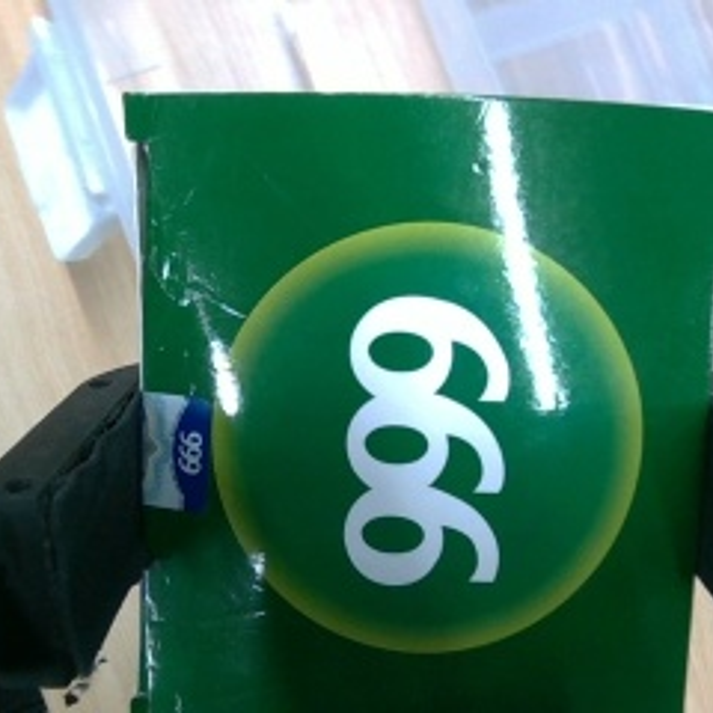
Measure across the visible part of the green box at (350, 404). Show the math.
Physical size ≈ 7.2 cm
Opposite edges: (147, 404), (708, 404)
Apparent size = 708 - 147 = 561 px
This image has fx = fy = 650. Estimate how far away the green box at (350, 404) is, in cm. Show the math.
Depth = focal length × physical size / apparent size = 650 × 7.2 / 561 = 8.3 cm
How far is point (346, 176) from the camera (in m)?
0.079
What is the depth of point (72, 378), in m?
0.296
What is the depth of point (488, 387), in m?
0.081
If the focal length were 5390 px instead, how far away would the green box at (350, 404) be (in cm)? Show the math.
Depth = focal length × physical size / apparent size = 5390 × 7.2 / 561 = 69.2 cm
